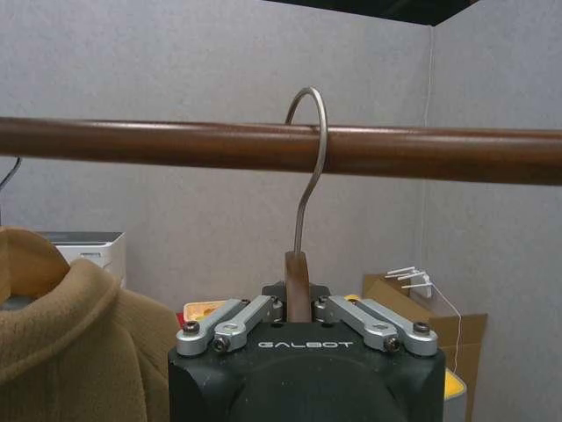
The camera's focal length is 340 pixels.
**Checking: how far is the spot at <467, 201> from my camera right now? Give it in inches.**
51.4 in

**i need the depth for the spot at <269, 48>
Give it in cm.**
171.1 cm

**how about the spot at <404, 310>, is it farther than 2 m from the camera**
no

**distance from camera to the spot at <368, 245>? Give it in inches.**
75.6 in

